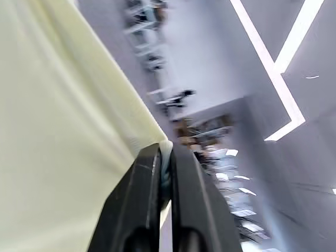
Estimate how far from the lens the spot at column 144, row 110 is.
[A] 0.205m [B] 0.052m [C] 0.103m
[C] 0.103m
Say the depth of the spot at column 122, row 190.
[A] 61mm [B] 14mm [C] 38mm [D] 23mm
[A] 61mm
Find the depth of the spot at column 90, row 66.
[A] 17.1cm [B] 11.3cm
[B] 11.3cm
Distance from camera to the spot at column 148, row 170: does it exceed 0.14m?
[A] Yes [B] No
[B] No
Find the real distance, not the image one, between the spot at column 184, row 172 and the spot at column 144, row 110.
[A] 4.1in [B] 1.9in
[B] 1.9in
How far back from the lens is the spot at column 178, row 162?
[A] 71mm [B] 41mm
[A] 71mm
